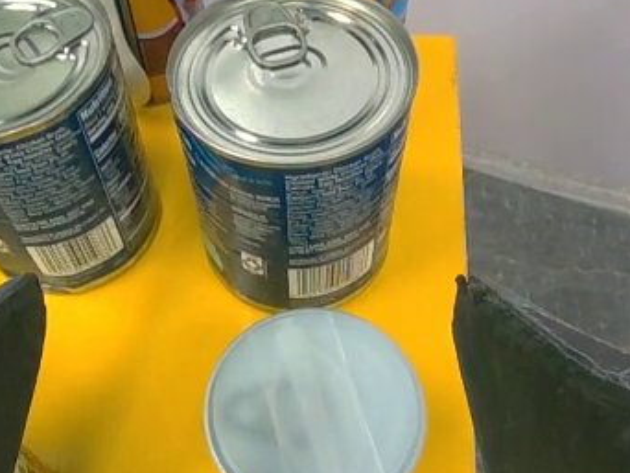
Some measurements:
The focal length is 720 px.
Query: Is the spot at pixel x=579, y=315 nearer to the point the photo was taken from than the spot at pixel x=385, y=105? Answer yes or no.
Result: No.
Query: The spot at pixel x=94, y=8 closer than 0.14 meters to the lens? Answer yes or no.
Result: No.
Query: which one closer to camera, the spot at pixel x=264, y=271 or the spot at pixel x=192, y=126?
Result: The spot at pixel x=192, y=126.
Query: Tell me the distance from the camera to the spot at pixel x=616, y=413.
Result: 0.087 meters.
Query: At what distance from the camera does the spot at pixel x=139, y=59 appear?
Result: 0.345 meters.
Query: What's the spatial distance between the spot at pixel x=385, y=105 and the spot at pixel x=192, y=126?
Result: 0.064 meters.
